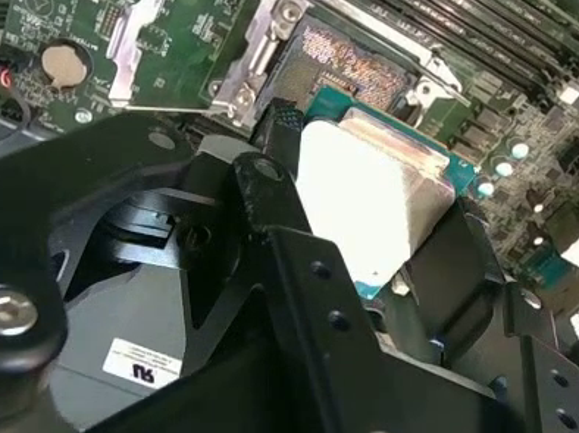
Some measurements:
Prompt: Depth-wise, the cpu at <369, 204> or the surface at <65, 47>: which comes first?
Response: The cpu at <369, 204>.

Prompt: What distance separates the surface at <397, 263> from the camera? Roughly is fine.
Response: 0.16 meters.

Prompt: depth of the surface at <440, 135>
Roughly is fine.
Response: 0.28 meters.

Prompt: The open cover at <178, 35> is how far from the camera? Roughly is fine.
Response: 0.26 meters.

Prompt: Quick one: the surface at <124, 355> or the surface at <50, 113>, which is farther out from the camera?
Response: The surface at <50, 113>.

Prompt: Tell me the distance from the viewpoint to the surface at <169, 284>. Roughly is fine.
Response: 0.27 meters.

